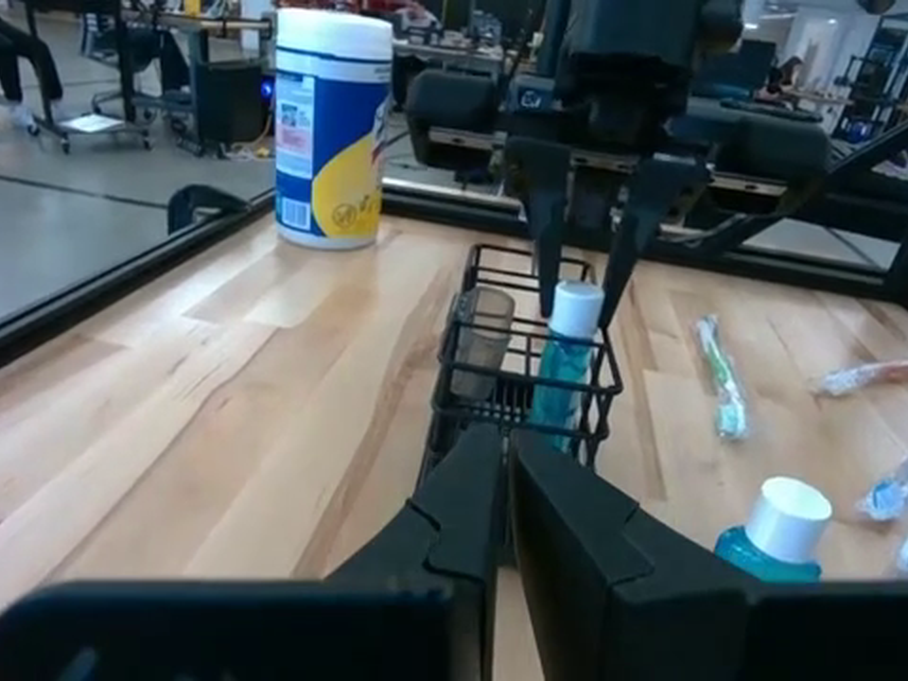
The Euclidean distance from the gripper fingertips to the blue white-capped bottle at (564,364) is 185 millimeters.
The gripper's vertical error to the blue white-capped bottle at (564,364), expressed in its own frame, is 51 millimeters down.
